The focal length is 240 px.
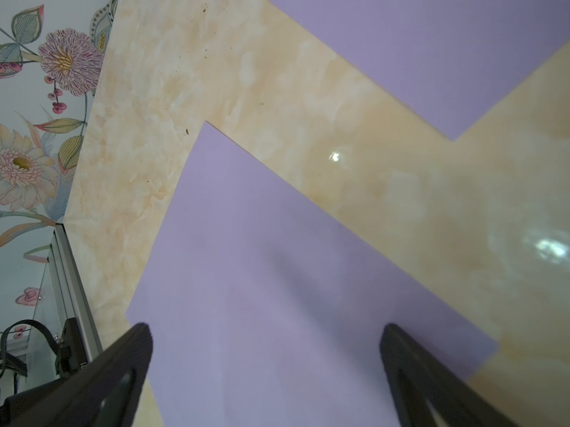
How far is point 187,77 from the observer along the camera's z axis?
205 mm

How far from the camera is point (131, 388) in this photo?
80mm

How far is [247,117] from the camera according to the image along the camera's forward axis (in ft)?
0.517

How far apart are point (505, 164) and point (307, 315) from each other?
96 mm

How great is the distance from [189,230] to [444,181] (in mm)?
163

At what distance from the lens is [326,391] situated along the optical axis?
4.48 inches

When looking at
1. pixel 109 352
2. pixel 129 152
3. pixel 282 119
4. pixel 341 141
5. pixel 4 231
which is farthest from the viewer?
pixel 4 231

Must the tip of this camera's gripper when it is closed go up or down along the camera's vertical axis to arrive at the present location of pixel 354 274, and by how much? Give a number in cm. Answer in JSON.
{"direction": "up", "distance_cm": 2.2}

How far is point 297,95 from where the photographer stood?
136 millimetres

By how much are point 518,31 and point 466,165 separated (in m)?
0.044

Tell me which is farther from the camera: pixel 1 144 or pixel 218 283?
pixel 1 144

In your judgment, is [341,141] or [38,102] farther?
[38,102]

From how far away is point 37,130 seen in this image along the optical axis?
36.1 cm

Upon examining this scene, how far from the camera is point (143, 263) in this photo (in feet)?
0.724

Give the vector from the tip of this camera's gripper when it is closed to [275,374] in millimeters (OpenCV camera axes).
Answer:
(1, 32, 33)

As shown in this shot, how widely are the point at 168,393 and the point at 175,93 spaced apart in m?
0.237

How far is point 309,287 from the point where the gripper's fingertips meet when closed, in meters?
0.035

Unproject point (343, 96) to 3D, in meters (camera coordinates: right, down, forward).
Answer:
(0.029, -0.055, 0.121)

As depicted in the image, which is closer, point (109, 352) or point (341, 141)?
point (109, 352)

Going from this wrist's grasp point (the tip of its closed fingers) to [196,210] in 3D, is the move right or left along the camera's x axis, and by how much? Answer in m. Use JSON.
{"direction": "left", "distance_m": 0.062}

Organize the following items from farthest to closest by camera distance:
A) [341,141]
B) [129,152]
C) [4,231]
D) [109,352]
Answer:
[4,231] > [129,152] > [341,141] > [109,352]

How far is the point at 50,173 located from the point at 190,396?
465 mm

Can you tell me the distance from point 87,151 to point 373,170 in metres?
0.436

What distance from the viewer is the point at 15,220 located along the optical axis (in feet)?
1.281

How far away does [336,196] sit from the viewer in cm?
11.9

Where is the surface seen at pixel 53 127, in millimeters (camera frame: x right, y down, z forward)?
(-396, -137, 373)

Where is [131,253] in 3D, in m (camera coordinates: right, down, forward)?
(-0.158, 0.038, 0.236)
